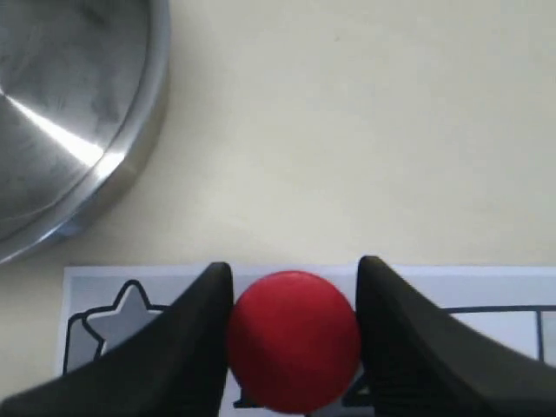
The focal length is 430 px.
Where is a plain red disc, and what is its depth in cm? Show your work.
Pixel: (294, 339)
Edges: (227, 342), (360, 342)
Size in pixels = 360 - 227 = 133 px
True size ≈ 3.1 cm
Distance = focal length · true size / size in pixels = 430 · 3.1 / 133 = 10.0 cm
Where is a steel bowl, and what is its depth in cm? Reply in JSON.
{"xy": [83, 62], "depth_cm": 20.7}
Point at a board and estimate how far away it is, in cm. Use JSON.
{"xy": [506, 303], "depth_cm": 17.5}
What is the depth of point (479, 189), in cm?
18.6
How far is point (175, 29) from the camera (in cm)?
21.2
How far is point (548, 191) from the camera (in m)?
0.185
